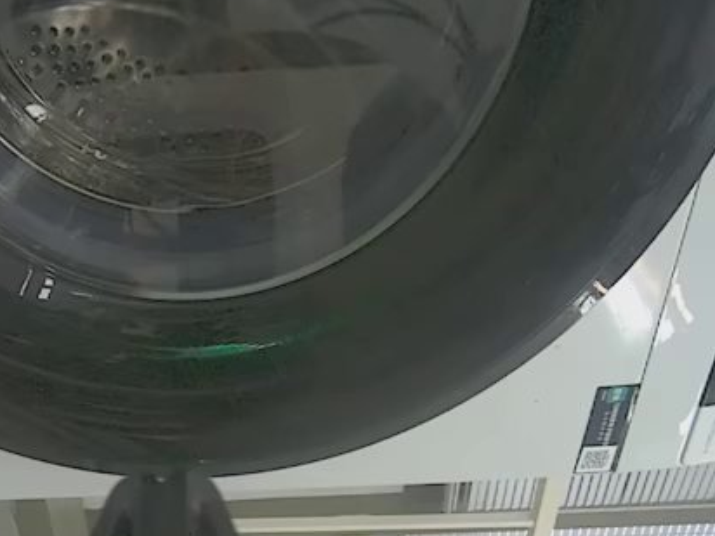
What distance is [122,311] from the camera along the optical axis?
436 mm

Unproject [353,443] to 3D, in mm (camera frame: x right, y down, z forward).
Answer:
(-1, 95, 457)

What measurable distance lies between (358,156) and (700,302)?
0.697ft

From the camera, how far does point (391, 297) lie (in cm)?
44.7

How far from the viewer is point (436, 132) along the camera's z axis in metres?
0.437

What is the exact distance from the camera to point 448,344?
44.8 cm

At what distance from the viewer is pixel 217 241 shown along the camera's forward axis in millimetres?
467

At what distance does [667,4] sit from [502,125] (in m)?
0.077

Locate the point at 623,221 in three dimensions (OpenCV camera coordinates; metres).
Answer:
(0.118, -0.018, 0.424)

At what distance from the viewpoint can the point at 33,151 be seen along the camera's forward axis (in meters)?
0.447

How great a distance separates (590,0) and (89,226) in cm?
26.3

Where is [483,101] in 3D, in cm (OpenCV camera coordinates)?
(5.5, -7.4, 42.8)

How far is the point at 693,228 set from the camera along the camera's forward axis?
1.616 feet

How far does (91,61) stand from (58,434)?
0.199 metres

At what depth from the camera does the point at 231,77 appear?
17.64 inches

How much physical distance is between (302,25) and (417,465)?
0.271 metres

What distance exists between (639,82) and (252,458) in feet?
0.829

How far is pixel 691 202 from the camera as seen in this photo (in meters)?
0.485
